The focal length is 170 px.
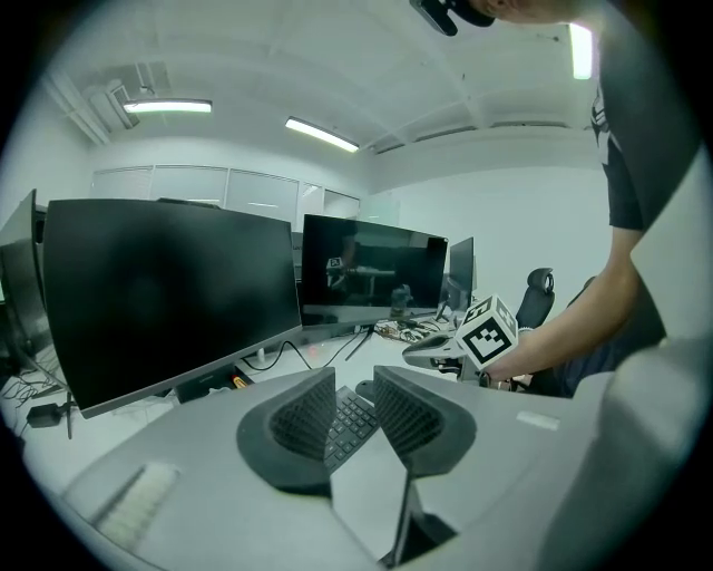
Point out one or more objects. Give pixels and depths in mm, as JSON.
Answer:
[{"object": "keyboard", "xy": [351, 425], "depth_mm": 286}]

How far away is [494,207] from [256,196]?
3.621 meters

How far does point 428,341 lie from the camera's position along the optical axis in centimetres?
31.4

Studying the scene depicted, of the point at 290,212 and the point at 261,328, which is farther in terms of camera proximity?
the point at 290,212

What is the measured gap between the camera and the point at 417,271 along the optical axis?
26.03 inches

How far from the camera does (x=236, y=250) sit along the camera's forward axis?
318 mm

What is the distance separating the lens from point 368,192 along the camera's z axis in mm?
3571

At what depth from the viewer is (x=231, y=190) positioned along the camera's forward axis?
2.025m

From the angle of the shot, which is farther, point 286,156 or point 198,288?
point 286,156

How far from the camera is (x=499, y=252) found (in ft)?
6.273

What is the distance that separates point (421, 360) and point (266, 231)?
0.449 metres

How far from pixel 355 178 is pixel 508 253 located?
10.430ft

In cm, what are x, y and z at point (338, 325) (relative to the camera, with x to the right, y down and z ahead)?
(-6.2, 14.4, 57.3)

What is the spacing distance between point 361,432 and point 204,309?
389 millimetres

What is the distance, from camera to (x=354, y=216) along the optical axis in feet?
11.633

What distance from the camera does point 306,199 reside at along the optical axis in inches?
110.57

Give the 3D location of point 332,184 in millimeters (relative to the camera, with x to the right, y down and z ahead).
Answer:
(-465, -1972, 3037)

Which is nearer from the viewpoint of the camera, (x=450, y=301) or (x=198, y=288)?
(x=198, y=288)
